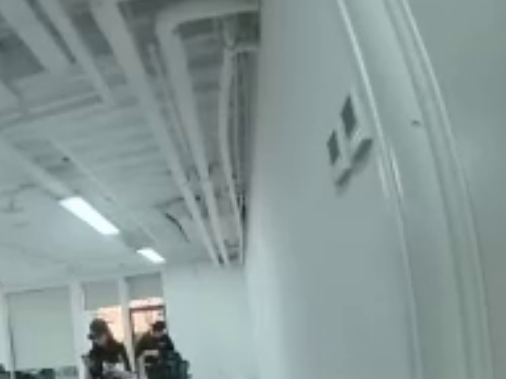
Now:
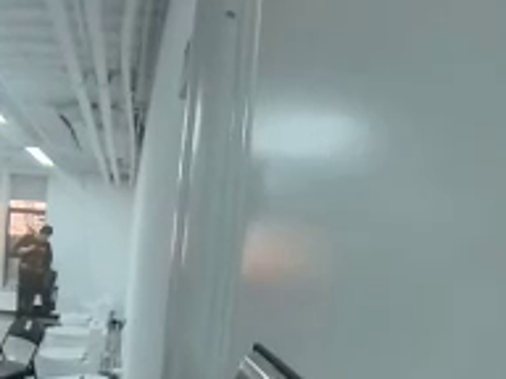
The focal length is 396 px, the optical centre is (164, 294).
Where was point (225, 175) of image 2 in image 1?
[454, 255]
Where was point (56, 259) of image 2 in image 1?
[182, 348]
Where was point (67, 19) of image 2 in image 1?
[165, 129]
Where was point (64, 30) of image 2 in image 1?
[164, 139]
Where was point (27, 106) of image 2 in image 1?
[136, 213]
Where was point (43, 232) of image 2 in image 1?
[170, 326]
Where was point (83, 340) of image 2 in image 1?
out of view
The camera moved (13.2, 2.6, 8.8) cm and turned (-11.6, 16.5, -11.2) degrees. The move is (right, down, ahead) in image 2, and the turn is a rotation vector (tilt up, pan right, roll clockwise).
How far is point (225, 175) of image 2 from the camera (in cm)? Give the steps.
In image 1: (454, 255)
Lens distortion: too large to triangulate
Depth: about 29.0 cm
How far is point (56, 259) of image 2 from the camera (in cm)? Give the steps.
In image 1: (182, 348)
Lens distortion: small
Corrected for the turn = (182, 348) rotated by (11.6, -16.5, 11.2) degrees = (63, 259)
Disparity in x = 63 - 56 = 7 px, too small to triangulate
Depth: about 424.8 cm
